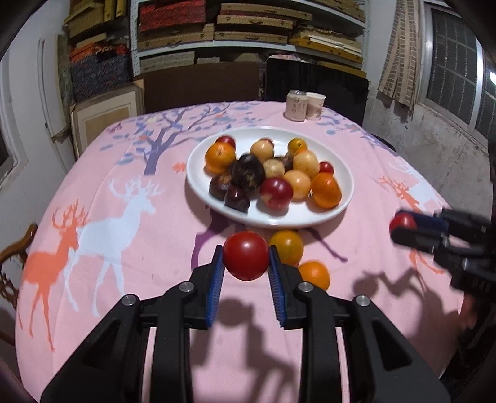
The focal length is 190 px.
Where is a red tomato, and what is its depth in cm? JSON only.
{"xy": [245, 251], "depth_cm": 10.5}
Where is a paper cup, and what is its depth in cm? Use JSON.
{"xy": [316, 99], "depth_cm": 49.4}
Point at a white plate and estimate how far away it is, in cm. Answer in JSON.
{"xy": [302, 214], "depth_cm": 23.9}
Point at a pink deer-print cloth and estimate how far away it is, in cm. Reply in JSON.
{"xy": [140, 234], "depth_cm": 20.9}
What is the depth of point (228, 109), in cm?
55.5
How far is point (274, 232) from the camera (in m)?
0.22
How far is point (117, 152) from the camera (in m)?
0.36
